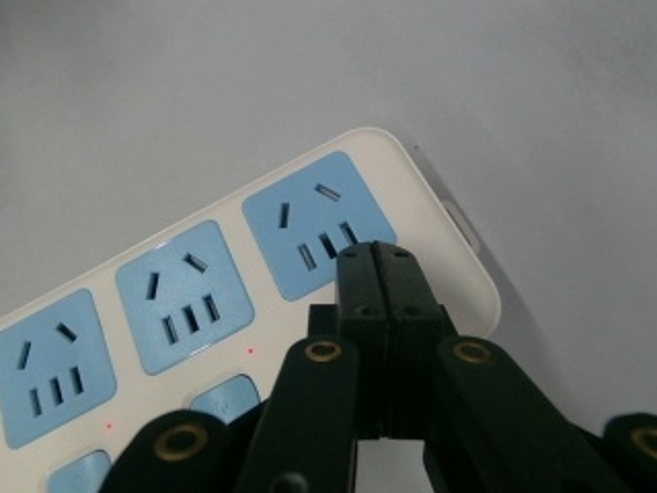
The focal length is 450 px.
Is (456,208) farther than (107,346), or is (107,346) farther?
(456,208)

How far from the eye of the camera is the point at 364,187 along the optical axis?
124 millimetres

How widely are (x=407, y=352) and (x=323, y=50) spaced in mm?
146

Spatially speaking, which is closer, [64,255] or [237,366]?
[237,366]

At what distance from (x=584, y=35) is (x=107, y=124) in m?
0.190

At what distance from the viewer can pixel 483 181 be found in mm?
149

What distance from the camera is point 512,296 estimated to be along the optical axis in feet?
0.445

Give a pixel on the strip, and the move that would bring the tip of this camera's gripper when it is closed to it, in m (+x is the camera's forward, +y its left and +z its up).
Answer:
[187,309], offset (0.009, 0.047, -0.011)

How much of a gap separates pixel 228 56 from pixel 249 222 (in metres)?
0.099

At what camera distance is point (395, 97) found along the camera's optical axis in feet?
0.547

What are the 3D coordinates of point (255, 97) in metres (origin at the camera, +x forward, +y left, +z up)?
(0.179, 0.029, 0.060)

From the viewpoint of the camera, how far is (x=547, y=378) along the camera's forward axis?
12.7 cm

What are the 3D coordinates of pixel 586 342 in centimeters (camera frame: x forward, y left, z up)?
(12.8, -7.4, -2.7)

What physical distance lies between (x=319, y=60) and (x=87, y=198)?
0.109m

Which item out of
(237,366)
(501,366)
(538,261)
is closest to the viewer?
(501,366)

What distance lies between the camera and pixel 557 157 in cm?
14.7

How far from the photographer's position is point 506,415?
0.054m

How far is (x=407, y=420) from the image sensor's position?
2.90 inches
